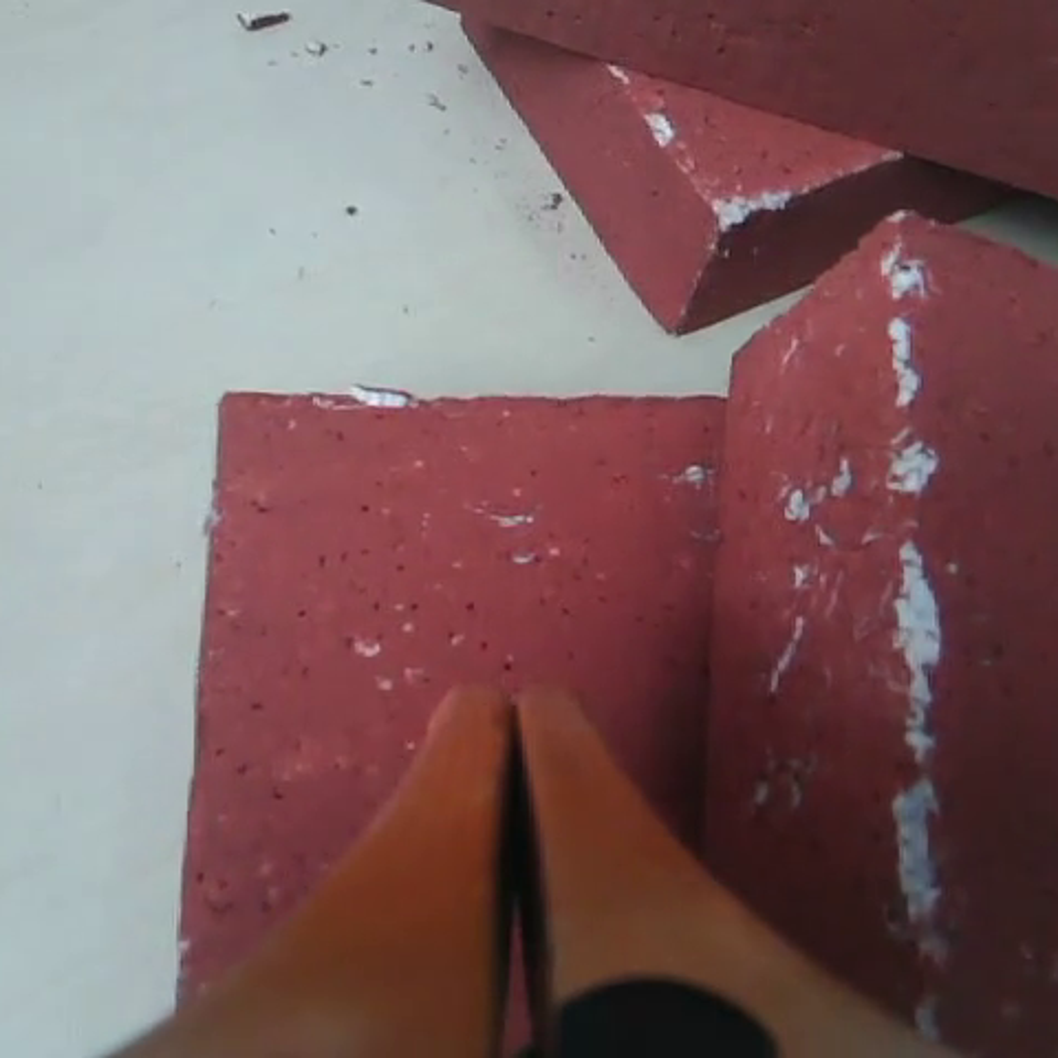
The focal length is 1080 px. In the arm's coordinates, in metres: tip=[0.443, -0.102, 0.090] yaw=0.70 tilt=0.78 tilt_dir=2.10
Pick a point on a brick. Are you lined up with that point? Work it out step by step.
Brick: pixel (957, 792)
Spot straight below the gripper: (416, 848)
Gap right in the image: about 0.048 m
Gap up in the image: about -0.002 m
Image right, in the arm's axes = (cos(yaw), sin(yaw)) = (cos(0.70), sin(0.70)) = (0.765, 0.644)
Image up, in the arm's axes = (-sin(yaw), cos(yaw)) = (-0.644, 0.765)
Move = gap right * image right + gap up * image up = 0.048 * (0.765, 0.644) + (-0.002) * (-0.644, 0.765) = (0.038, 0.029) m
Target = tip + move = (0.443, -0.102) + (0.038, 0.029) = (0.481, -0.073) m
Length of the move = sqrt(0.038^2 + 0.029^2) = 0.048 m
Lined up (within 0.02 m)? 0.048 >= 0.02, so no
